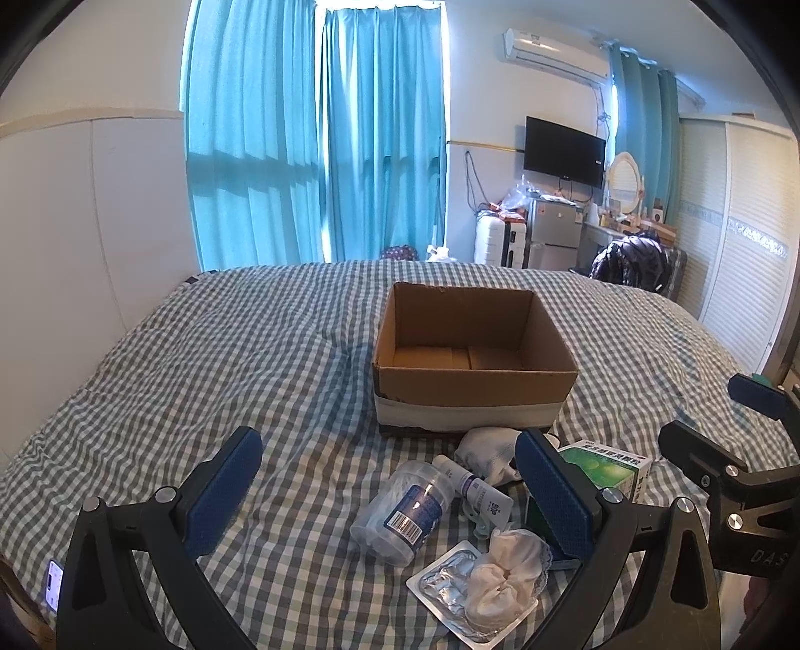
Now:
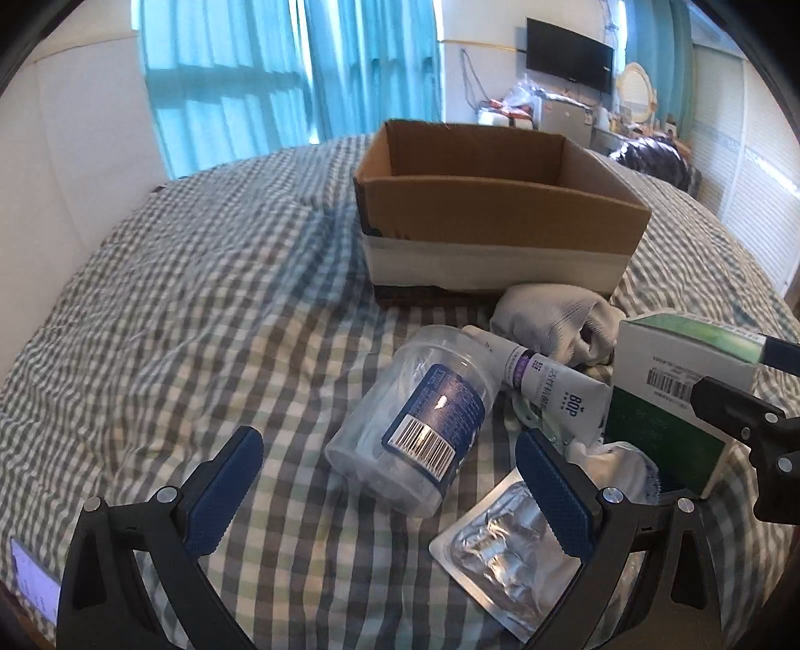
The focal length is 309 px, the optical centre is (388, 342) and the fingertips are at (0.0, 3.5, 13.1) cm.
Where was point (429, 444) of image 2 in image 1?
[408, 527]
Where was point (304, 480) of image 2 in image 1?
[334, 544]
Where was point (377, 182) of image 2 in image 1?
[387, 370]
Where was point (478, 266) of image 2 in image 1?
[450, 417]
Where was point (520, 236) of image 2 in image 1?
[478, 402]
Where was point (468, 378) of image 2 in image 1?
[433, 493]
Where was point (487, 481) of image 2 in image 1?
[442, 549]
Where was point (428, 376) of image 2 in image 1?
[409, 492]
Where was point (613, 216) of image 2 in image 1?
[546, 384]
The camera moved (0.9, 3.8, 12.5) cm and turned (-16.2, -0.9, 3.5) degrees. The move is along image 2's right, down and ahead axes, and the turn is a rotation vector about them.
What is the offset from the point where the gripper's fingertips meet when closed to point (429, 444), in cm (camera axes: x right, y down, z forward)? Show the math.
Same point in image 1: (408, 527)
Lens distortion: too large to triangulate
Estimated depth ≈ 12.2 cm
Right of the camera ≈ 1.7 cm
Down from the camera ≈ 4.2 cm
Offset = (right, down, depth) - fingertips = (1.7, 4.2, 12.2) - (0.0, 3.5, 13.1) = (1.7, 0.7, -0.9) cm
Between the fingers? yes
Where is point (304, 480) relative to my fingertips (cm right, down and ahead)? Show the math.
Same point in image 1: (334, 544)
Lens distortion: large, but it mostly cancels out here
Without the rotation = (334, 544) rotated by (16.2, 0.9, -3.5) degrees = (354, 438)
Parallax in x = 354 - 304 = 50 px
Pixels from centre = 354 - 388 = -34 px
Depth = (focal length × move right - pixels from centre × move ahead) / parallax = (309 × 0.9 - (-34) × 12.5) / 50 = (278.1 - (-425)) / 50 = 703.1 / 50 = 14.1 cm
Right of the camera ≈ -4.3 cm
Down from the camera ≈ 6.9 cm
Offset = (right, down, depth) - fingertips = (-4.3, 6.9, 14.1) - (0.0, 3.5, 13.1) = (-4.3, 3.4, 1.0) cm
Between the fingers? no
